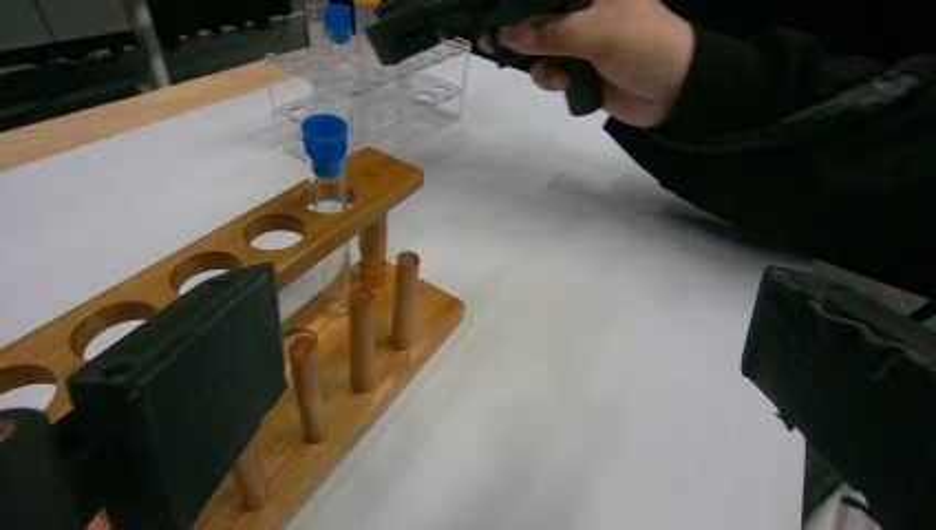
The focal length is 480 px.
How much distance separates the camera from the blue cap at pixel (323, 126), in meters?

It's about 0.176 m away.

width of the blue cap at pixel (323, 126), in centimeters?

The blue cap at pixel (323, 126): about 1.4 cm.

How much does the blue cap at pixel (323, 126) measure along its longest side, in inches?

It measures roughly 0.9 in.

